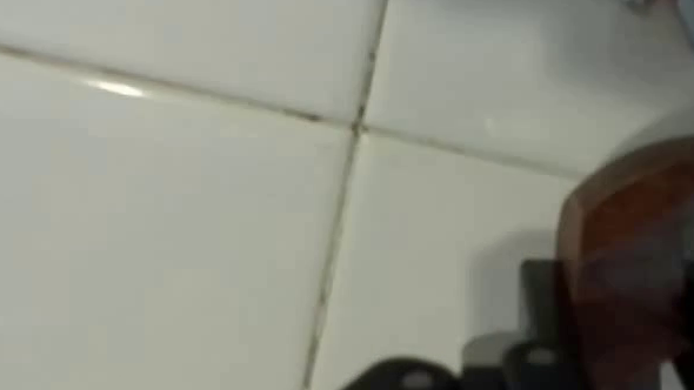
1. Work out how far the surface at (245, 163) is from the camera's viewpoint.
approximately 8.1in
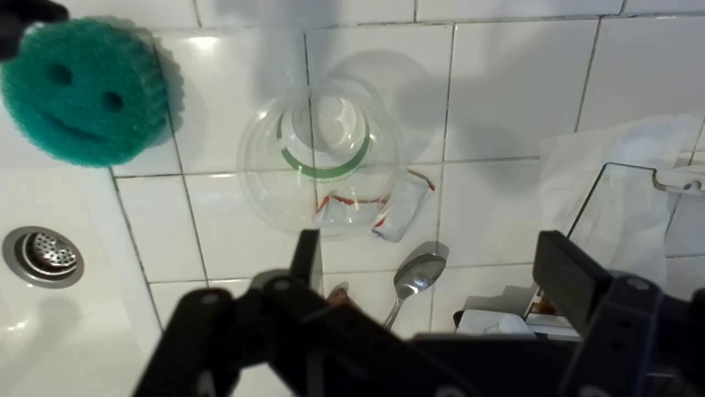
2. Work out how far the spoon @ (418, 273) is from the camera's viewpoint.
approximately 14.7in
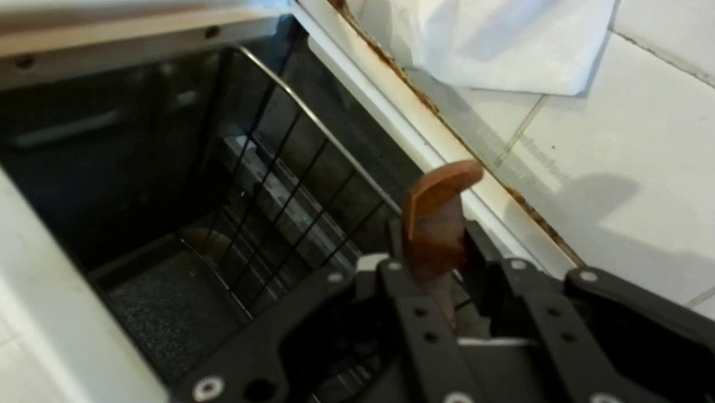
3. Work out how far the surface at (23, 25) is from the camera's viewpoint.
approximately 5.6in
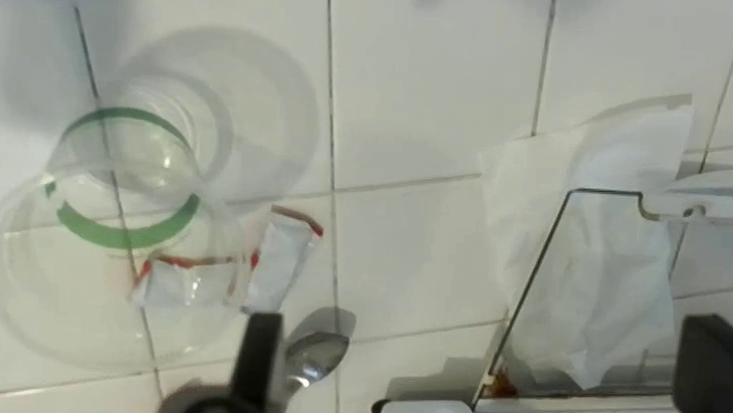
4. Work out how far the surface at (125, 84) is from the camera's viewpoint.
approximately 13.5in
